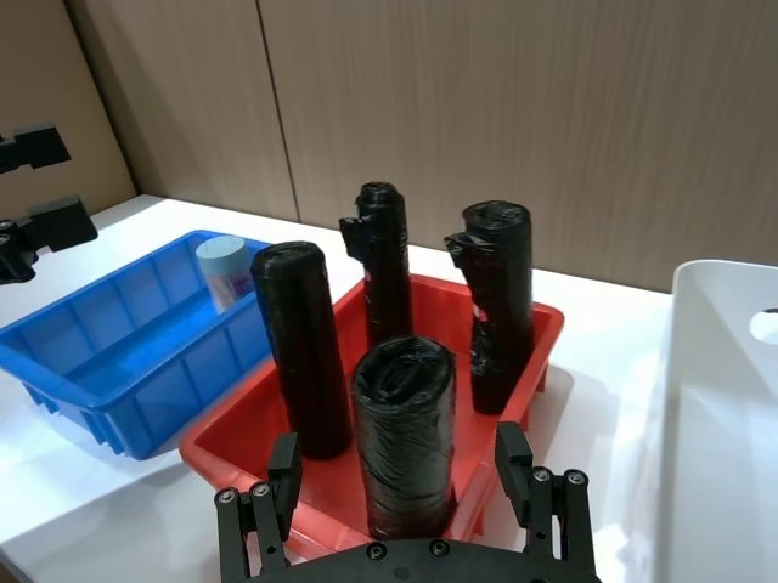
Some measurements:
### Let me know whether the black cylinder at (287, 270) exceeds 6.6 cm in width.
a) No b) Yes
a

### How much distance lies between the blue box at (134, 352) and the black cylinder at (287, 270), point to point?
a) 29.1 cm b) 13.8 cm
a

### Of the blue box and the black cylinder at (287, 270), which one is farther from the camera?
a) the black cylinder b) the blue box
b

